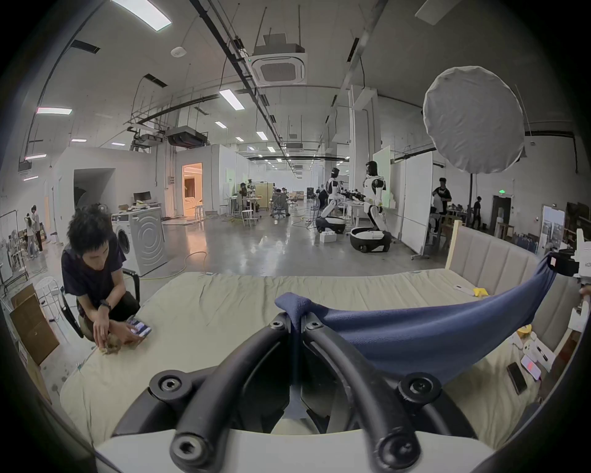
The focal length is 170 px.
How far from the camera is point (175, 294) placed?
2.581ft

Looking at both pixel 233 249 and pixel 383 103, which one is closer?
pixel 233 249

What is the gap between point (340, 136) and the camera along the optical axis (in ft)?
20.631

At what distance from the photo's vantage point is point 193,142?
5371 mm

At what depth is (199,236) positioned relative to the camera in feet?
12.741

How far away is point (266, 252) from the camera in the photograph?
302.6 cm

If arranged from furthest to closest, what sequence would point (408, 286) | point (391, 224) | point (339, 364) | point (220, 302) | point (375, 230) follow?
point (391, 224)
point (375, 230)
point (408, 286)
point (220, 302)
point (339, 364)

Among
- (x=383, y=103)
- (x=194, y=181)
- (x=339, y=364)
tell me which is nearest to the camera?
(x=339, y=364)

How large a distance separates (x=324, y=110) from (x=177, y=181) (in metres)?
6.713

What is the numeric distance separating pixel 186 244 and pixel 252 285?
3.130m

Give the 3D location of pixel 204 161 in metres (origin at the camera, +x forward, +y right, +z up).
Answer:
(5.948, -3.619, 3.019)

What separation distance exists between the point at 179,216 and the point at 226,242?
4394 mm

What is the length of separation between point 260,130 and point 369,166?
5.756 m

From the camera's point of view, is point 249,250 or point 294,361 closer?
point 294,361

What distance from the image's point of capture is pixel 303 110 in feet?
19.481

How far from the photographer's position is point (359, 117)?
16.076ft

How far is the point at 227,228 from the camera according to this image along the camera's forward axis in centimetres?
466.6

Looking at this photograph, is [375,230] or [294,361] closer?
[294,361]

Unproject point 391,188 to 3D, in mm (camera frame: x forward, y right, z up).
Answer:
(3721, 2306, 1163)

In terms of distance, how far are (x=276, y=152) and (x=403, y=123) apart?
5719 mm

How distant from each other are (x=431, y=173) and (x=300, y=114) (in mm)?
6124

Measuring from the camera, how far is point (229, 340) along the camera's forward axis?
0.541 metres

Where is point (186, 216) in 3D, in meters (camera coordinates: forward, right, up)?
(6.151, -4.393, 0.828)
